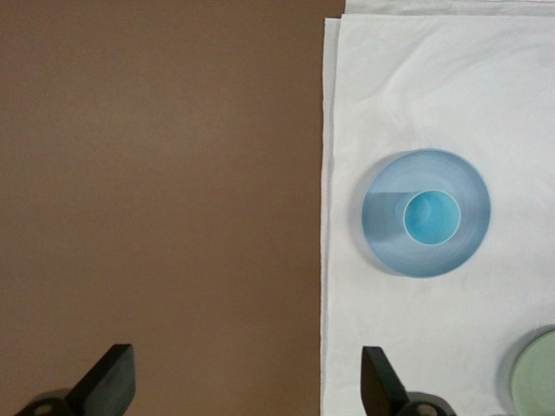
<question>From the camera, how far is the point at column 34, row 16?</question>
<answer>579 millimetres</answer>
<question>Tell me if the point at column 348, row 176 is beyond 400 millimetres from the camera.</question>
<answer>yes</answer>
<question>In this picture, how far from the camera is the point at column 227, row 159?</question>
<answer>601 millimetres</answer>
